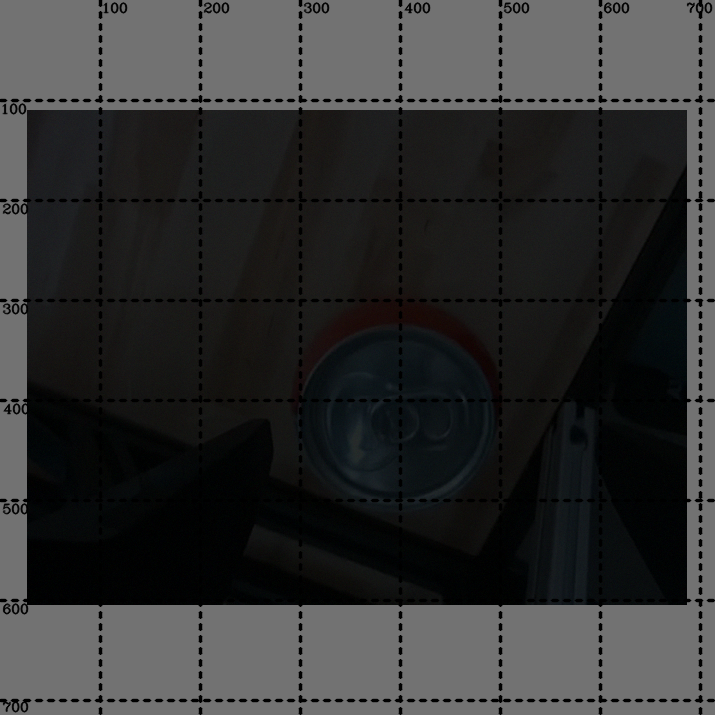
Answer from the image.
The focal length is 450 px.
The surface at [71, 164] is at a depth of 23.5 centimeters.
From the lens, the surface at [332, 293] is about 24.2 centimeters away.
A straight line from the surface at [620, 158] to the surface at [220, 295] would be 22.3 centimeters long.
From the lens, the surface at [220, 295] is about 24.6 centimeters away.
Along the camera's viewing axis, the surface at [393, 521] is 26.8 centimeters out.
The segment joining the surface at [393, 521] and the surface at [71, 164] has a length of 25.9 centimeters.
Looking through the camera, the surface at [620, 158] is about 22.0 centimeters away.
